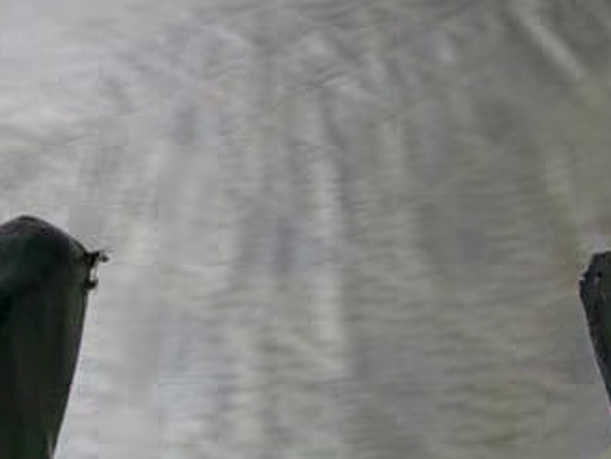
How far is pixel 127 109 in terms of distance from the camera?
77.2cm

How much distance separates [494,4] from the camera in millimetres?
935

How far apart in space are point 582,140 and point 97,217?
1.496ft

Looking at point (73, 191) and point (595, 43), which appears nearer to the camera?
point (73, 191)

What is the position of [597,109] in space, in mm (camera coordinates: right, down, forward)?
(291, -120, 767)

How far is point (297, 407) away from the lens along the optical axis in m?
0.50

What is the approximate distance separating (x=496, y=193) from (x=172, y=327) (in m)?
0.31

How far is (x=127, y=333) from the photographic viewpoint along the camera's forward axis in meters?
0.55

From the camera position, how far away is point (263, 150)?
0.72 metres

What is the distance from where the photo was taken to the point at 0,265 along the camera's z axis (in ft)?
0.26

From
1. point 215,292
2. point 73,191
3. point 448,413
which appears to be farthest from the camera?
point 73,191

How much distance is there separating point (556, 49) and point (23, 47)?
61.3cm

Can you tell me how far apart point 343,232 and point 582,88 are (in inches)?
13.41

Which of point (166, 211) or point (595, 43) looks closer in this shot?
point (166, 211)

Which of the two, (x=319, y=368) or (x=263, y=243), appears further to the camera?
(x=263, y=243)

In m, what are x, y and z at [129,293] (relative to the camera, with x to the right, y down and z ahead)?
(-0.137, 0.050, 0.577)

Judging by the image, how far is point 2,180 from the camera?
689 mm

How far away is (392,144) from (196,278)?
24.5 centimetres

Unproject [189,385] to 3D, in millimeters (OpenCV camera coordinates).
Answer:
(-80, 107, 513)

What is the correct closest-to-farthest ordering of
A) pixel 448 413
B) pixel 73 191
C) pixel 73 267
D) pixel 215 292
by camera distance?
pixel 73 267, pixel 448 413, pixel 215 292, pixel 73 191

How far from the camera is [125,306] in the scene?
0.57 m

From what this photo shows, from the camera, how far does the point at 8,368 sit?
72mm
